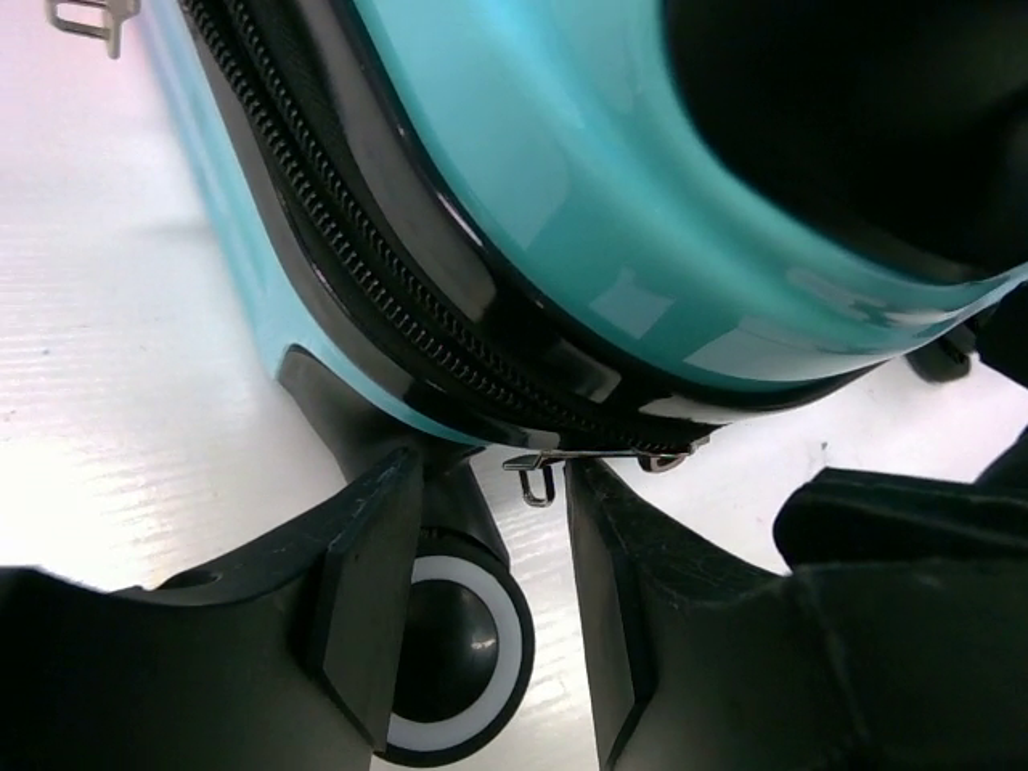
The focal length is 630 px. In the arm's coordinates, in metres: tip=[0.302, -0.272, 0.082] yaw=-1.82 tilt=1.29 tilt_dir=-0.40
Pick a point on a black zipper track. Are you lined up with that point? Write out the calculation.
Black zipper track: pixel (548, 408)
Spot straight below the gripper: (493, 462)
Gap right in the image ≈ -0.001 m
Gap up in the image ≈ 0.005 m
Image right, in the arm's axes = (cos(yaw), sin(yaw)) = (cos(-1.82), sin(-1.82)) = (-0.247, -0.969)
Image up, in the arm's axes = (-sin(yaw), cos(yaw)) = (0.969, -0.247)
Move = gap right × image right + gap up × image up = -0.001 × (-0.247, -0.969) + 0.005 × (0.969, -0.247) = (0.005, 0.000) m
Goal = tip + move = (0.302, -0.272) + (0.005, 0.000) = (0.307, -0.272) m
Length of the move = √(0.005² + 0.000²) = 0.005 m
Lined up (within 0.02 m)? 0.005 < 0.02, so yes
